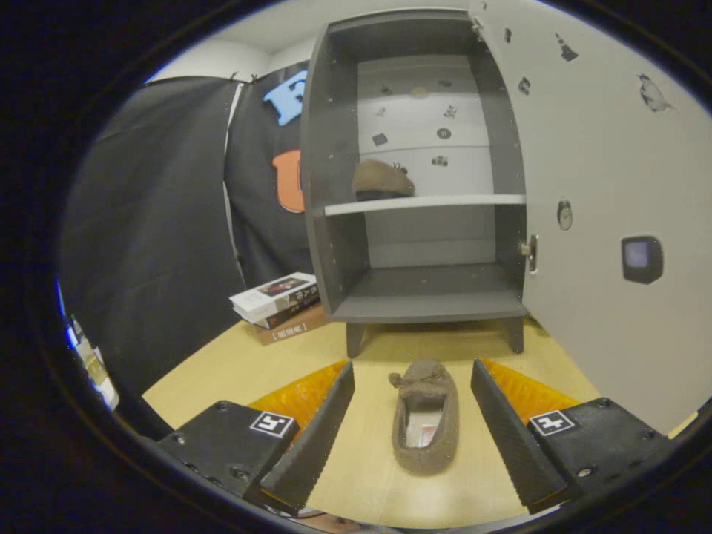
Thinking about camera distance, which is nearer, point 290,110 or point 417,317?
point 417,317

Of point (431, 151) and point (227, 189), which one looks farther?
point (227, 189)

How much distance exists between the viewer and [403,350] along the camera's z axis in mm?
414

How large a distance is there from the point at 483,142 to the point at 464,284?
44.2 cm

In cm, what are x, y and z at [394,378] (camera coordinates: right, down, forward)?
(4.2, 16.2, 26.9)

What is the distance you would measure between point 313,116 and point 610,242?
0.45m

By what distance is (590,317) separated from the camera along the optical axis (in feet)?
0.41

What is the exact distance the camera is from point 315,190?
13.57 inches

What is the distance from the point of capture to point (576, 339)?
0.462 ft

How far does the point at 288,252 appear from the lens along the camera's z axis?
945 mm

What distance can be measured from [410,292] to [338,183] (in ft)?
0.89

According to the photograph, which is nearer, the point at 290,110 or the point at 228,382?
the point at 228,382

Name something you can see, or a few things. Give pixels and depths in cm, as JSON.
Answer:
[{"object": "slipper", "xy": [426, 429], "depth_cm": 22.1}, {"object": "open shoe cabinet", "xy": [417, 297], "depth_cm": 39.8}]

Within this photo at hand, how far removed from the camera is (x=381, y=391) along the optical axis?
0.32m

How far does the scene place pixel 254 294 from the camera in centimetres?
59.6

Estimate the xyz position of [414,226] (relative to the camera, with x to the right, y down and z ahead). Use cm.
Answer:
(13.7, -11.1, 54.9)

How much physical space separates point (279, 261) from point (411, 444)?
91.6 cm

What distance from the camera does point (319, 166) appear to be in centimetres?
35.7
